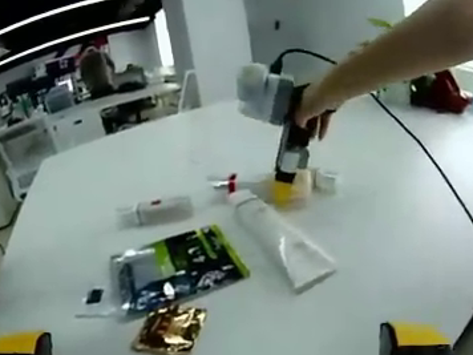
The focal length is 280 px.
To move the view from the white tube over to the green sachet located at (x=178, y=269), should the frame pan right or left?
left
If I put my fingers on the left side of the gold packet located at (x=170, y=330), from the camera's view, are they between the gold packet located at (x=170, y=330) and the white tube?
no
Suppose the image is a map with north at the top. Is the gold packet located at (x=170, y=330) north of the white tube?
no
